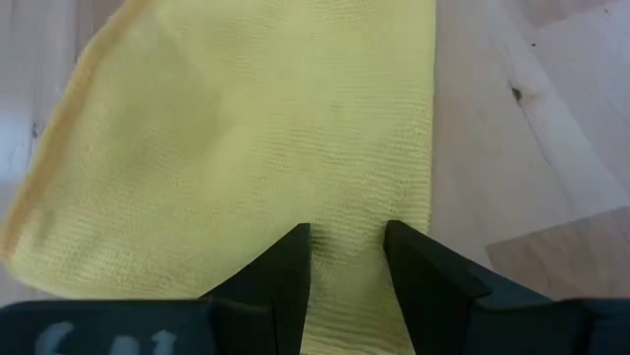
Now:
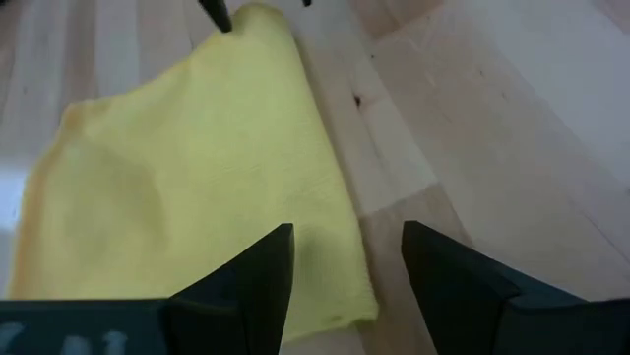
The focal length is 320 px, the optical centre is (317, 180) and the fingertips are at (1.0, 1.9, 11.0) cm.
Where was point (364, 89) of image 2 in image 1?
[526, 81]
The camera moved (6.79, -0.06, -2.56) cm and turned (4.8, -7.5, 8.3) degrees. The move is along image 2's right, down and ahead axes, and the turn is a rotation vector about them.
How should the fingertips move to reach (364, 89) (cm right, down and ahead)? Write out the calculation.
Same point in image 1: (526, 81)
Lens distortion: small
Corrected for the turn = (526, 81) rotated by (-4.8, 7.5, -8.3) degrees = (568, 68)
Shift in x = 568 − 364 = 204 px
Pixels from centre = 568 − 317 = 251 px
Depth = (focal length × move right − pixels from centre × move ahead) ÷ shift = (320 × 6.79 − 251 × (-2.56)) ÷ 204 = (2172.8 − (-642.56)) ÷ 204 = 2815.36 ÷ 204 = 13.8 cm
Right of the camera = (x − centre x) × depth ÷ focal length = (364 − 317) × 13.8 ÷ 320 = 2.0 cm
Down from the camera = (y − centre y) × depth ÷ focal length = (89 − 180) × 13.8 ÷ 320 = -3.9 cm
From the fingertips = (right, down, depth) − fingertips = (2.0, -3.9, 13.8) − (1.0, 1.9, 11.0) = (1.0, -5.8, 2.8) cm
Between the fingers? no
